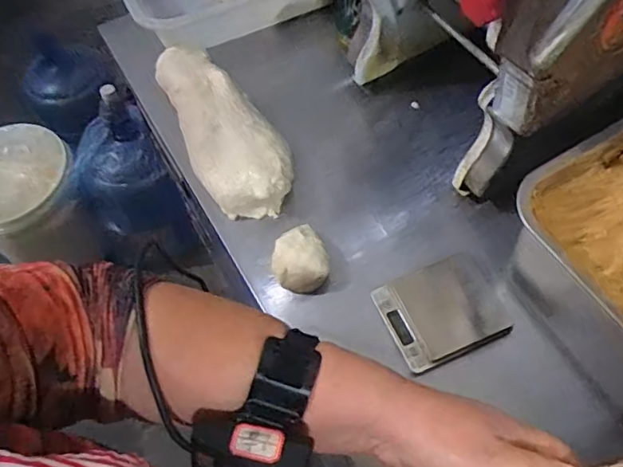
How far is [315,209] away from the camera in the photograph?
2.657 feet

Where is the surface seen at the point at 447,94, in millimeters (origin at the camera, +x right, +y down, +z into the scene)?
(192, -197, 792)

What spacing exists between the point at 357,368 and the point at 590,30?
34.2 centimetres

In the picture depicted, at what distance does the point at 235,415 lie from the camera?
1.099ft

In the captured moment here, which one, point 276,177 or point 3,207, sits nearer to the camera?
point 276,177

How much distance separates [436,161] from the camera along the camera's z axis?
0.747 metres

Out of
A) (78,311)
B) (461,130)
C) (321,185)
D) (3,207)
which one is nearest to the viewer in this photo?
(78,311)

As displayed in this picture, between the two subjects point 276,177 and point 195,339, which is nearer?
point 195,339

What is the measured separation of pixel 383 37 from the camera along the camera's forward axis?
2.413 feet

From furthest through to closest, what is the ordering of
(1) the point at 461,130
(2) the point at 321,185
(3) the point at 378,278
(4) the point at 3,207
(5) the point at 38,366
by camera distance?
(4) the point at 3,207 → (2) the point at 321,185 → (1) the point at 461,130 → (3) the point at 378,278 → (5) the point at 38,366

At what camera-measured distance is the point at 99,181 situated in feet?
4.253

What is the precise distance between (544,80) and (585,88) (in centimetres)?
8.7

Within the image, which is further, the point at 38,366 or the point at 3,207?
the point at 3,207

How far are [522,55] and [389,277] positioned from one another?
283mm

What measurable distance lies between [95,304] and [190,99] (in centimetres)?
46.3

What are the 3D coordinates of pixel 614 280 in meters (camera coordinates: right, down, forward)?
(0.293, 0.045, 0.541)

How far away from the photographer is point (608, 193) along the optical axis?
0.581m

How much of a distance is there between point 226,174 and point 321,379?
0.402 metres

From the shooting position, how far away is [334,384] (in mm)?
341

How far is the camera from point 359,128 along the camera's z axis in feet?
2.702

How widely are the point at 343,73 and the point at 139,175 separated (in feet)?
2.096

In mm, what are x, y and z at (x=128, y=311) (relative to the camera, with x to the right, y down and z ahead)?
(-113, 48, 344)

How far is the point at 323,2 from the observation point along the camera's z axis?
868mm
